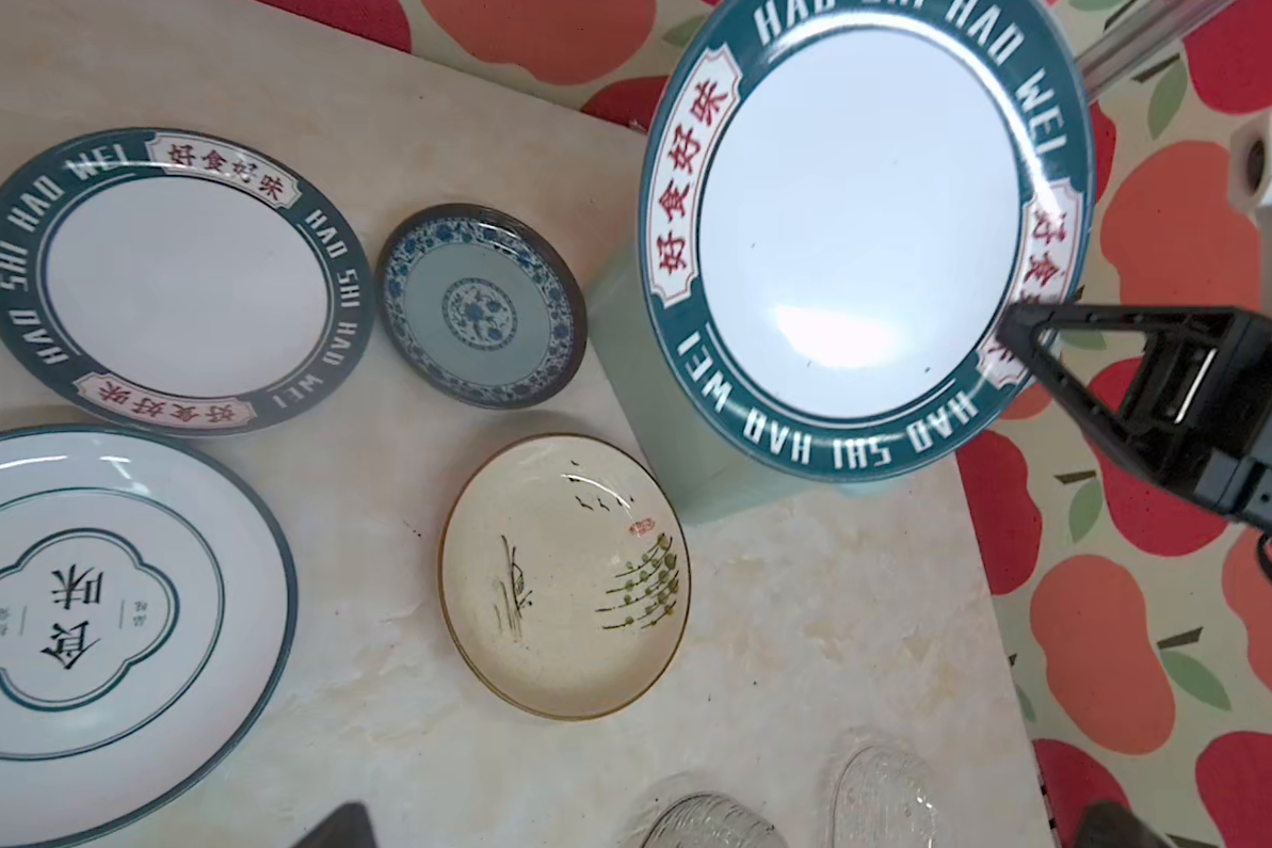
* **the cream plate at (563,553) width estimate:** 17 centimetres.
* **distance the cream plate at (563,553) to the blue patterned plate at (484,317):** 17 centimetres.
